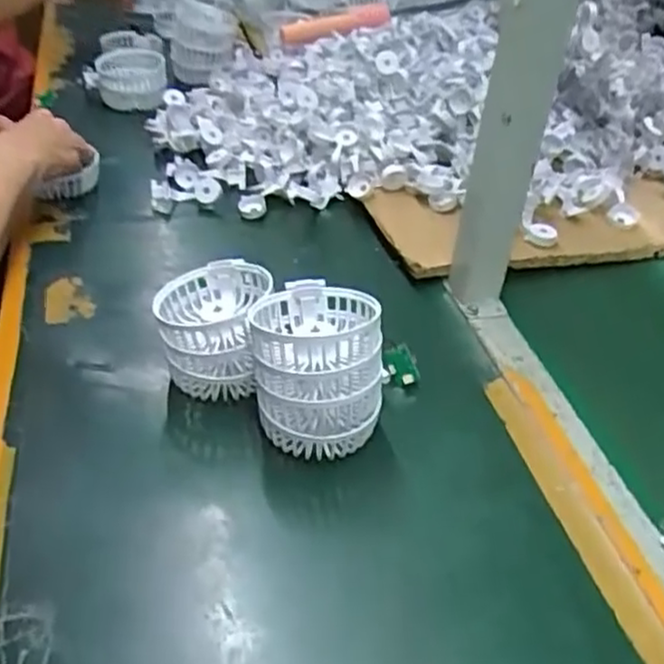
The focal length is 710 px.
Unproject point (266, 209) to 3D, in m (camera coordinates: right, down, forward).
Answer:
(-0.070, -0.131, 0.760)

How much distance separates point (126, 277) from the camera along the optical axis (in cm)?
65.9

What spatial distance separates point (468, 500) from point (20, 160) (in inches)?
18.20

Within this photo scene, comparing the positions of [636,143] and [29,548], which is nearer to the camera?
[29,548]

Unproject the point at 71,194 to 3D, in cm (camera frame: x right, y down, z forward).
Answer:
(-27.2, -14.4, 74.1)

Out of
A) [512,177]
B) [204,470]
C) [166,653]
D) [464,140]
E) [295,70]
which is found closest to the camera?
[166,653]

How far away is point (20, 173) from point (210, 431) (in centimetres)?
28.3

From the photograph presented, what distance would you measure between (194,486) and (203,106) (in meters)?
0.545

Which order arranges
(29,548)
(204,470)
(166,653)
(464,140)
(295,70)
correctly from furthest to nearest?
(295,70) → (464,140) → (204,470) → (29,548) → (166,653)

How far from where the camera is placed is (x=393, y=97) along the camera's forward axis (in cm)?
83.8

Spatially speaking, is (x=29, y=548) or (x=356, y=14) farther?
(x=356, y=14)

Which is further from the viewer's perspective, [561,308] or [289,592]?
[561,308]

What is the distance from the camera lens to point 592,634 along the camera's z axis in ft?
1.365

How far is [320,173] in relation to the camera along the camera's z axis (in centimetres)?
78.5

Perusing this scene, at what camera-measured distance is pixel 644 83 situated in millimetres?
852

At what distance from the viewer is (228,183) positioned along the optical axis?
778mm

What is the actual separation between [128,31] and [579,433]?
81.0cm

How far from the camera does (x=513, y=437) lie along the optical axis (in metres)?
0.532

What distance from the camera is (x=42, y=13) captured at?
1.031 meters

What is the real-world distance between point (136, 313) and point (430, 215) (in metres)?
0.316

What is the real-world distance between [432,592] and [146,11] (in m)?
0.952

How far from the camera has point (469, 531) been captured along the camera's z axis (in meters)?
0.463

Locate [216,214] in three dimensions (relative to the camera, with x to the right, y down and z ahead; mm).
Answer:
(-122, -124, 753)
